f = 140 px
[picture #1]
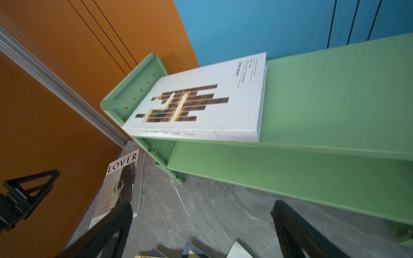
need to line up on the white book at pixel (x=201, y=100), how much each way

Right by 0.1 in, up by 0.3 in.

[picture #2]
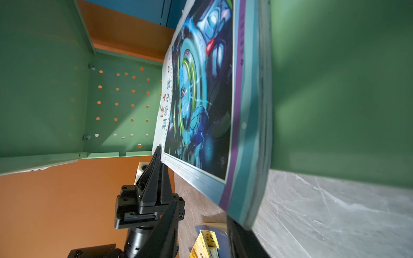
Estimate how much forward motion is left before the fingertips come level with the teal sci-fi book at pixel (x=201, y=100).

2.5 in.

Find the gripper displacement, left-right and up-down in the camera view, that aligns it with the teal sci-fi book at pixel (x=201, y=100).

Right by 0.1 in, up by 1.9 in.

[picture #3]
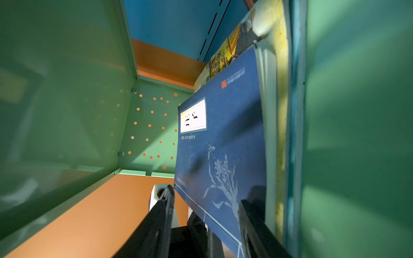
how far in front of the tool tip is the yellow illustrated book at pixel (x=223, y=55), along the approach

5.2 in.

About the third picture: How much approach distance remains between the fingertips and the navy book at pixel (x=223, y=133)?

1.9 in.

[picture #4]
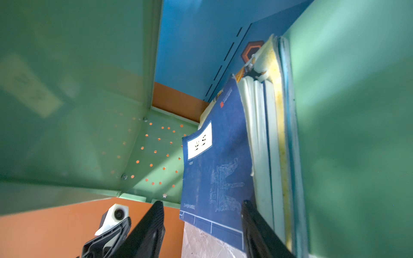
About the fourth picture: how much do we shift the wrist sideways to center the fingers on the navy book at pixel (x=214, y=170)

Right by 0.6 in.

